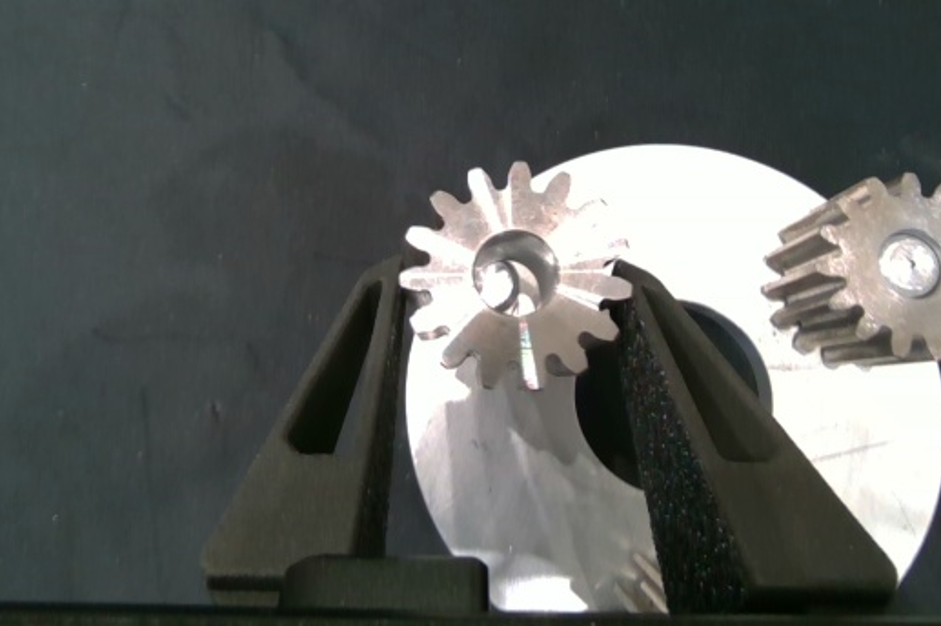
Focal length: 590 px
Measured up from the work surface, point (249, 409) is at 0.000 m.
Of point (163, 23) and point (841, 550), point (841, 550) is higher.
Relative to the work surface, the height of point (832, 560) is 0.093 m.
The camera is 0.164 m above the work surface.
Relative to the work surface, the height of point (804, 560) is 0.093 m.
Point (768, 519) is 0.090 m above the work surface.
